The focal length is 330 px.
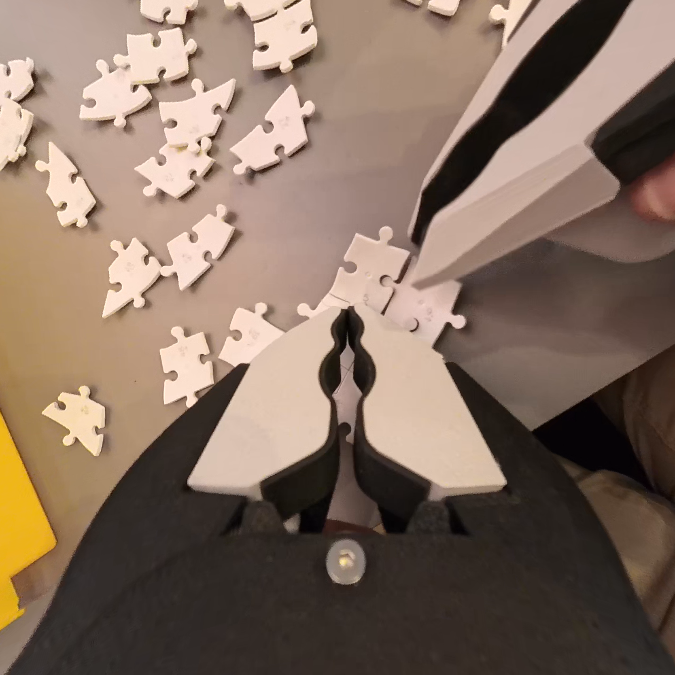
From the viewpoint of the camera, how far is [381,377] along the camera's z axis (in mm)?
89

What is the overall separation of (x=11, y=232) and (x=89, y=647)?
23.5cm

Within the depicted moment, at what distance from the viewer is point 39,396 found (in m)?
0.190

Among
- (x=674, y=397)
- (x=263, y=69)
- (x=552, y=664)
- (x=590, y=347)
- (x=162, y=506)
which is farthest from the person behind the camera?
(x=674, y=397)

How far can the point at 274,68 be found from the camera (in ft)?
0.502

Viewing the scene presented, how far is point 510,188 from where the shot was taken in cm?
7.7

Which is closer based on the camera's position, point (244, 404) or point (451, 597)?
point (451, 597)

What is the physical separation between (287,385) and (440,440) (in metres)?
0.040

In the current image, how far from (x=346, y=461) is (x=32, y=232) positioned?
21.3 centimetres

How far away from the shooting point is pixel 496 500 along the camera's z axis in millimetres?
60

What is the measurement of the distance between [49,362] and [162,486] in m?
0.177

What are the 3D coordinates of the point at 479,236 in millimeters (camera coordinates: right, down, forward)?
(40, -28, 89)

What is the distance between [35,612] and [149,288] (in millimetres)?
200

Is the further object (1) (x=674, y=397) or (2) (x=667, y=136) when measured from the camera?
(1) (x=674, y=397)

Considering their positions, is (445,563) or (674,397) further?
(674,397)

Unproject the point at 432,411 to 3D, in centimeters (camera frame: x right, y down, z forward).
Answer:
(2.3, 1.8, 7.8)

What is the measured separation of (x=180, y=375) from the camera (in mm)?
167

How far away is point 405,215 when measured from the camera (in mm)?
141

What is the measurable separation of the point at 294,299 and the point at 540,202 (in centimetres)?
10.5

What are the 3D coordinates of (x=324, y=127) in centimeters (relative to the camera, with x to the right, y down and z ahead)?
(-0.5, -9.6, 14.8)

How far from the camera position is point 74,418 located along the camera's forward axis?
0.598 feet

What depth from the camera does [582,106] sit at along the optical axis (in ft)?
0.212

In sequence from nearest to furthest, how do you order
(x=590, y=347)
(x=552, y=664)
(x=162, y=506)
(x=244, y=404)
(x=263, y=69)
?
(x=552, y=664)
(x=162, y=506)
(x=244, y=404)
(x=590, y=347)
(x=263, y=69)
